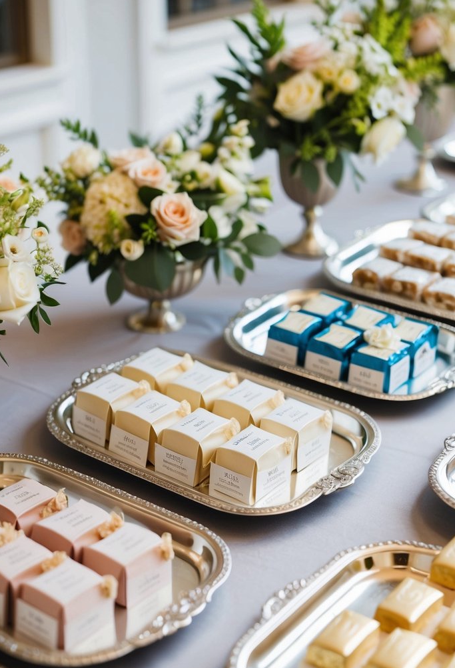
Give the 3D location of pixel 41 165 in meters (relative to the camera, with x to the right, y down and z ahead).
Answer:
(-0.57, -0.52, 2.80)

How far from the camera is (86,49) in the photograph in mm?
2802

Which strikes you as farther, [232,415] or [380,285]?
[380,285]

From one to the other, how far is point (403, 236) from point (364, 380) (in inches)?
27.6

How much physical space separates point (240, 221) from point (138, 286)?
20 cm

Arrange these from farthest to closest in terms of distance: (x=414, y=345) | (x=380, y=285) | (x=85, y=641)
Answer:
(x=380, y=285) → (x=414, y=345) → (x=85, y=641)

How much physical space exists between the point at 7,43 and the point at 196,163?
1524 mm

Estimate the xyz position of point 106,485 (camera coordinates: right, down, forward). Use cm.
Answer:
(-15, 19, 114)

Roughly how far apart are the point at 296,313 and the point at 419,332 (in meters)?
0.20

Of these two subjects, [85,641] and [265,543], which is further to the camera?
[265,543]

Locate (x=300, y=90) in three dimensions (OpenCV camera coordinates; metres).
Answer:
(0.13, -0.45, 1.69)

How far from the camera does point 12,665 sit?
2.98ft

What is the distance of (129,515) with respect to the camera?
3.62 feet

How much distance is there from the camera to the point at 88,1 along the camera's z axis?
2757 mm

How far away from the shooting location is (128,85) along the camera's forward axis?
3006mm

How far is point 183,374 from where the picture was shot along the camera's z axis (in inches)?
50.6

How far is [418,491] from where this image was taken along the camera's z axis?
1.20 m

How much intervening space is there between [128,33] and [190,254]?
1704mm

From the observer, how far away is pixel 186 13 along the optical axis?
3616mm

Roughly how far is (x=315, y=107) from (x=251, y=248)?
1.09 ft

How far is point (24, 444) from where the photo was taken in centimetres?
129

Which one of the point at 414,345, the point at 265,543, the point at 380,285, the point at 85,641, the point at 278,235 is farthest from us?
the point at 278,235

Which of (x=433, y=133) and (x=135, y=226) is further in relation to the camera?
(x=433, y=133)
